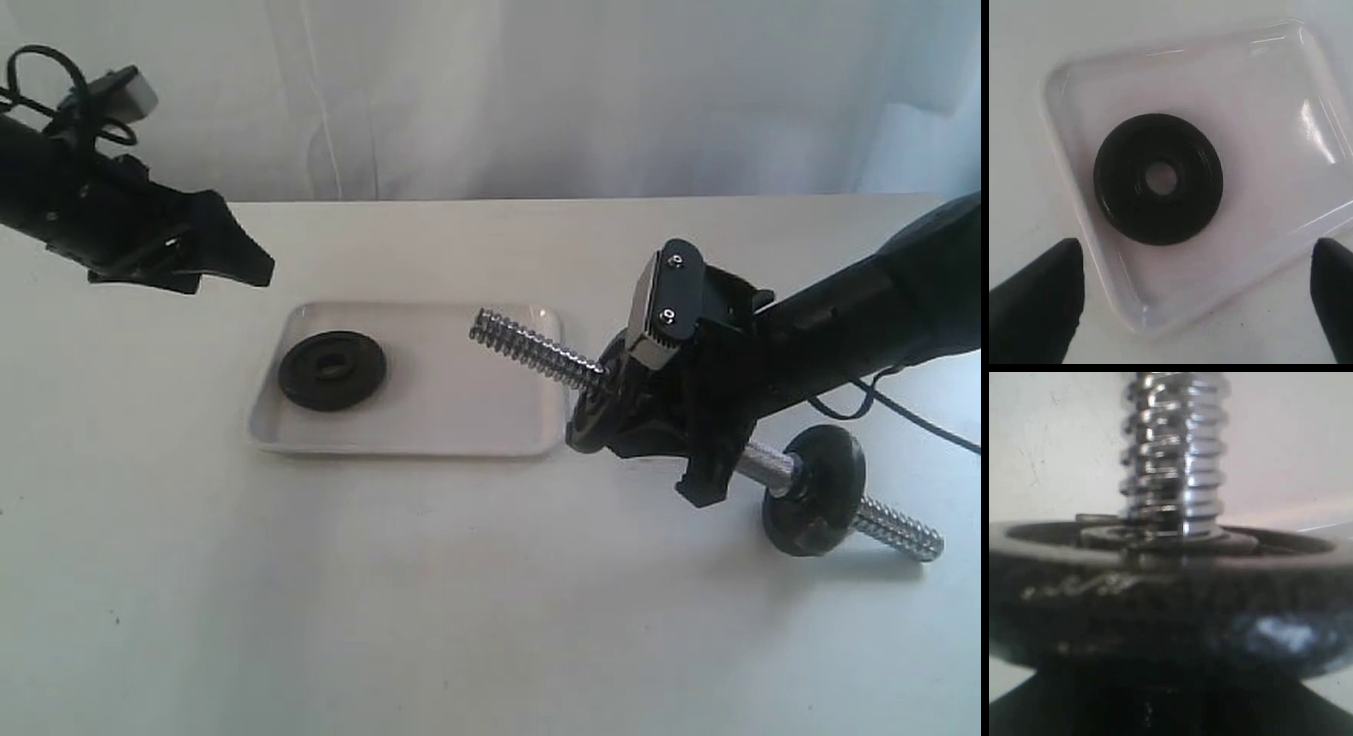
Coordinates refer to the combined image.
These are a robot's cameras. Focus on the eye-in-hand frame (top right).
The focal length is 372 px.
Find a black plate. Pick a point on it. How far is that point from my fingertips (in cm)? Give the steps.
Where the fingertips would meet: pixel (1198, 264), depth ≈ 12.0 cm
Black plate: pixel (1158, 178), depth ≈ 28.7 cm
Ahead = object depth - fingertip depth = 28.7 - 12.0 = 16.7 cm
Right of the fingertips ≈ -2.8 cm
Down from the fingertips ≈ -2.1 cm
Straight-line distance = √(ahead² + right² + down²) = √(16.7² + (-2.8)² + (-2.1)²) = 17.1 cm
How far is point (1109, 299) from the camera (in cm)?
25.9
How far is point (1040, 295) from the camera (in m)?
0.089
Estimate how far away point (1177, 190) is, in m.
0.288
